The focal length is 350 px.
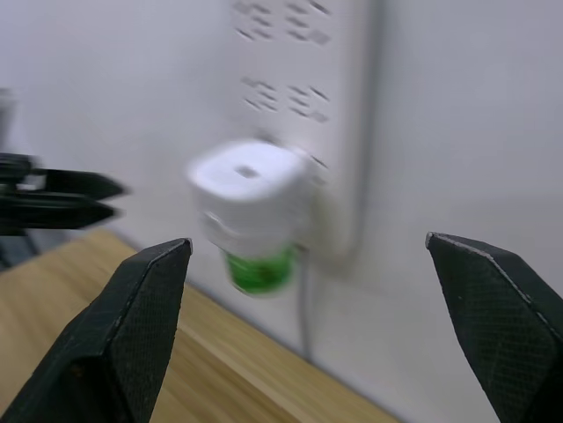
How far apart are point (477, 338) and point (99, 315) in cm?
8.1

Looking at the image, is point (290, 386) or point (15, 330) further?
point (15, 330)

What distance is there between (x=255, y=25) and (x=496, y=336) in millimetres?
153

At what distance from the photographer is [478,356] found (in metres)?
0.078

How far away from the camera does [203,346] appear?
16.08 inches

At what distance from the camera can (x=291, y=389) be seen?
353mm

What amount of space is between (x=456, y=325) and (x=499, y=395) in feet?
0.067

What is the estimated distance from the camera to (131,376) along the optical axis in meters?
0.065

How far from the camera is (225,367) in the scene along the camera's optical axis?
0.384m

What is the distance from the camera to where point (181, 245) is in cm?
9.8

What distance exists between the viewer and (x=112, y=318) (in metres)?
0.062

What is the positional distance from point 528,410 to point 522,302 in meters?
0.019

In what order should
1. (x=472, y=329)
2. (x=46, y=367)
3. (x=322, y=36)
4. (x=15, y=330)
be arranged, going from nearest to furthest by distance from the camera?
(x=46, y=367) → (x=472, y=329) → (x=322, y=36) → (x=15, y=330)

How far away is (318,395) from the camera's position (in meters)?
0.344

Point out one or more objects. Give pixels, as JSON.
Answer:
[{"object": "heater", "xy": [248, 195]}]

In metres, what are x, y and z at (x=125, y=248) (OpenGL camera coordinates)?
(-0.275, -0.059, -0.595)

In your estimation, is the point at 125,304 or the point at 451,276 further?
the point at 451,276

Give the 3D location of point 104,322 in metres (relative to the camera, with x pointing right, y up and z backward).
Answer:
(-0.032, -0.020, -0.062)
